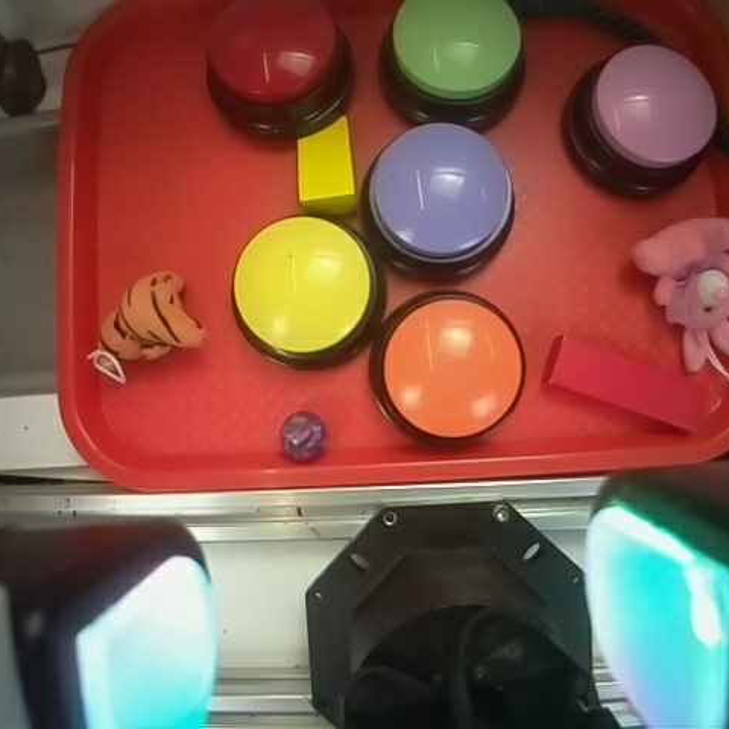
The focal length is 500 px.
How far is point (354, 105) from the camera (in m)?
0.28
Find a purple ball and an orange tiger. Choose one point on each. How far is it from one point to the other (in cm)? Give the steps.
Purple ball: pixel (304, 435), depth ≈ 26.9 cm
Orange tiger: pixel (151, 315), depth ≈ 24.6 cm
Difference across the image ≈ 9.6 cm
Depth difference = 26.9 - 24.6 = 2.3 cm
Straight-line distance = √(difference across the image² + depth difference²) = √(9.6² + 2.3²) = 9.9 cm
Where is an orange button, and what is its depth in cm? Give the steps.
Position in the image: (448, 366)
Edge pixels: (393, 312), (501, 421)
Size in the image = √((501 - 393)² + (421 - 312)²) = 153 px
Physical size ≈ 7.9 cm
Depth = focal length · physical size / size in the image = 500 · 7.9 / 153 = 25.8 cm
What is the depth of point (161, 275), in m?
0.26
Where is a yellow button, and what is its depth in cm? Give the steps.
Position in the image: (306, 283)
Edge pixels: (233, 292), (385, 292)
Size in the image = 385 - 233 = 152 px
Physical size ≈ 7.8 cm
Depth = focal length · physical size / size in the image = 500 · 7.8 / 152 = 25.7 cm
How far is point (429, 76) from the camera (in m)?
0.26
